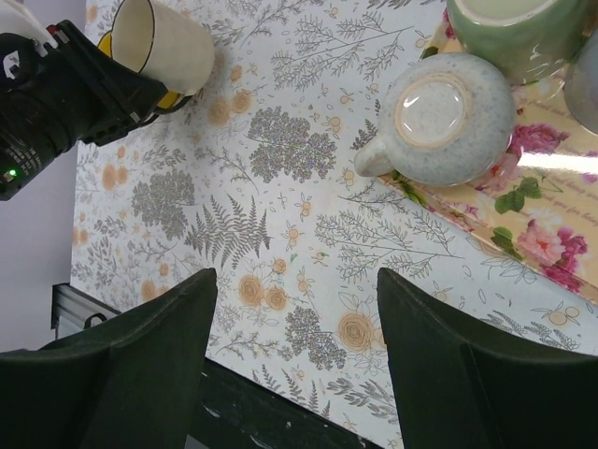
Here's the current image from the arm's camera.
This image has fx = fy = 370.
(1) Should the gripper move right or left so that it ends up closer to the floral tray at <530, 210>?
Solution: right
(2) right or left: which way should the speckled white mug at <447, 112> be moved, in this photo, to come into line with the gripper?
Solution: left
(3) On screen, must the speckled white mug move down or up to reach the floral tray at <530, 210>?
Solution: down
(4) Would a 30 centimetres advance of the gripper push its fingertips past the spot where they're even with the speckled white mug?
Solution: yes
